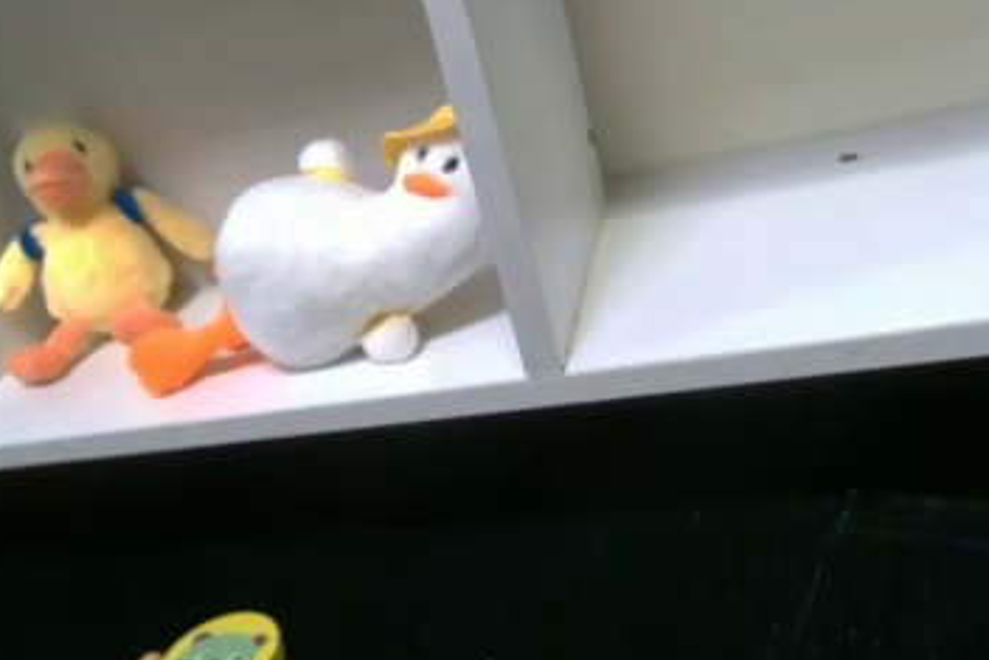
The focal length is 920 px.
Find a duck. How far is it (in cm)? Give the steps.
Position in the image: (346, 254)
Edge pixels: (278, 181), (326, 362)
Size in the image = sqrt((326 - 278)^2 + (362 - 181)^2) = 187 px
True size: about 7.5 cm
Depth = focal length * true size / size in the image = 920 * 7.5 / 187 = 36.9 cm
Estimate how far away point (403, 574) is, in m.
0.387
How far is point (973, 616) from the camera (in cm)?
28.5
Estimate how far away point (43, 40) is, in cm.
48.6
